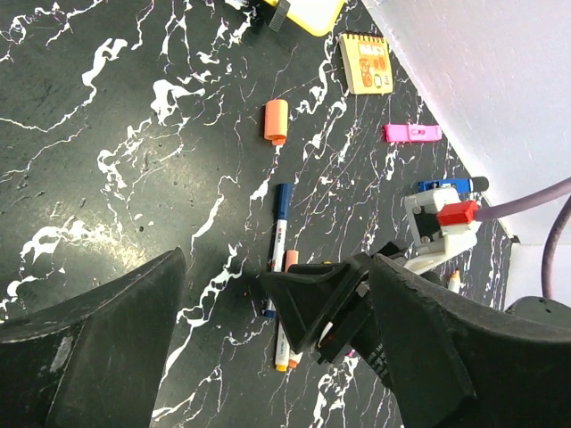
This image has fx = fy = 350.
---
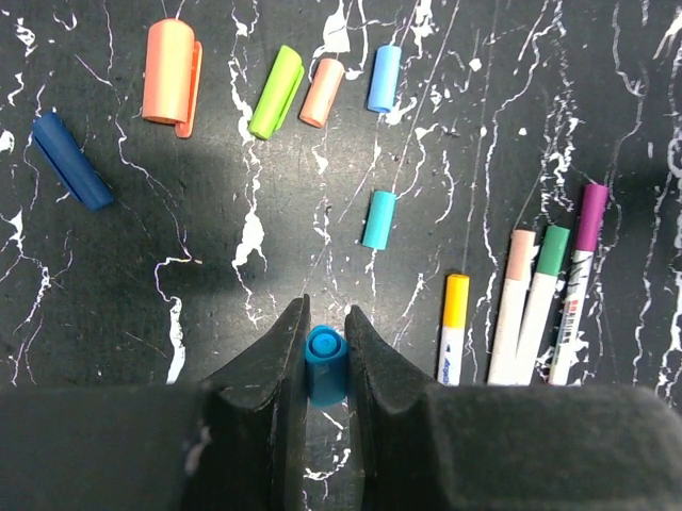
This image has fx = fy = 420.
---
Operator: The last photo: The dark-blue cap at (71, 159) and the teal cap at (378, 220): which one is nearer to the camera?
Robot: The closer one is the dark-blue cap.
